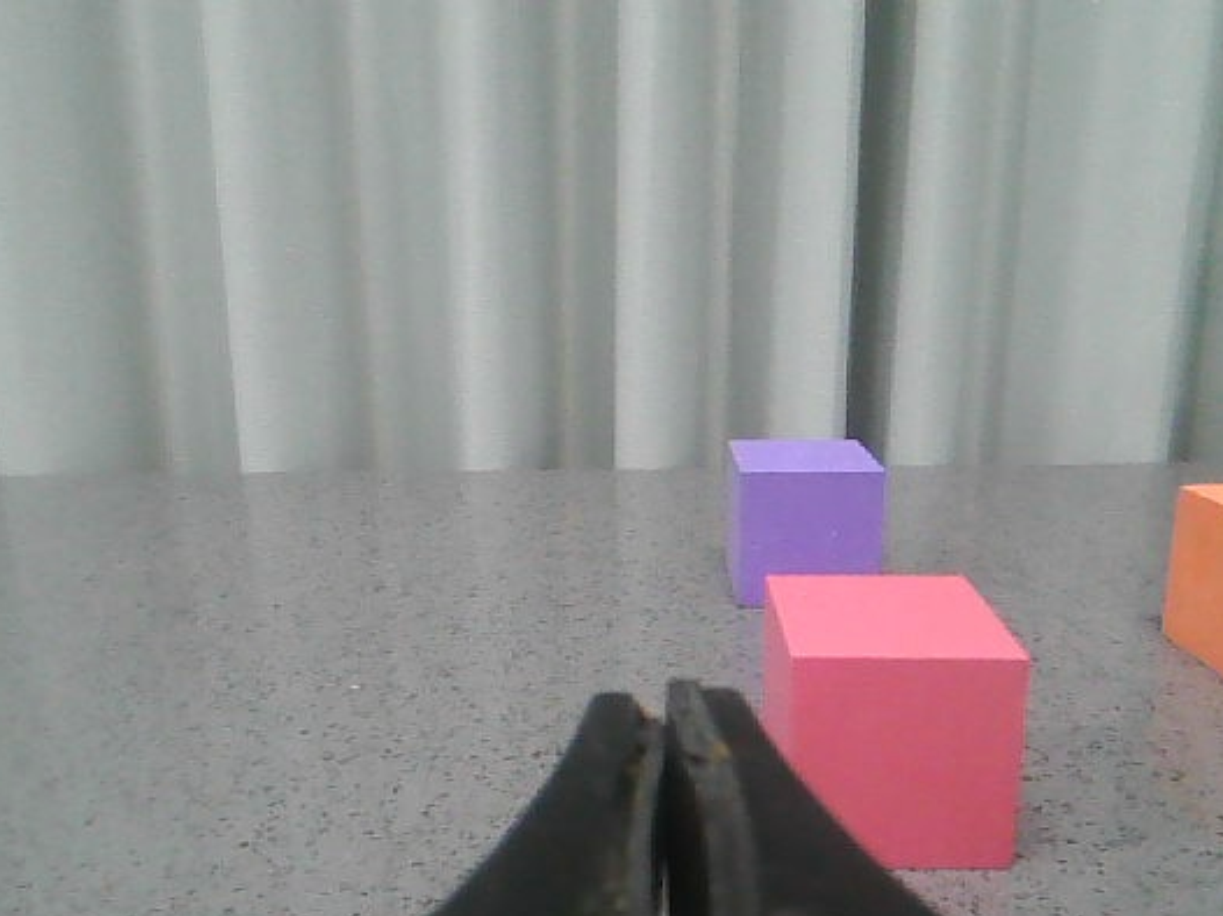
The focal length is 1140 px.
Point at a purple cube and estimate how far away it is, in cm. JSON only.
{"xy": [805, 498], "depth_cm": 47.5}
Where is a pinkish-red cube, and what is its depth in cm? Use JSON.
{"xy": [898, 680], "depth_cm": 28.6}
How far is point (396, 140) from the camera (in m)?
0.684
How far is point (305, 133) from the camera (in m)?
0.673
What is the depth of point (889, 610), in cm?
31.5
